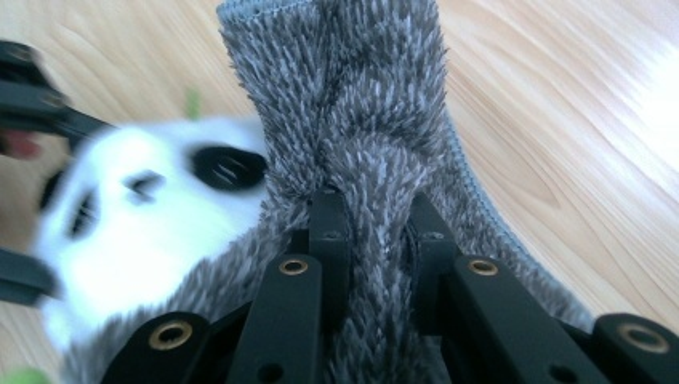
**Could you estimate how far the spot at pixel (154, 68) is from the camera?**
about 23.5 cm

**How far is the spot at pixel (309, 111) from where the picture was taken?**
about 9.6 cm

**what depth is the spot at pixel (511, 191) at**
about 19.3 cm

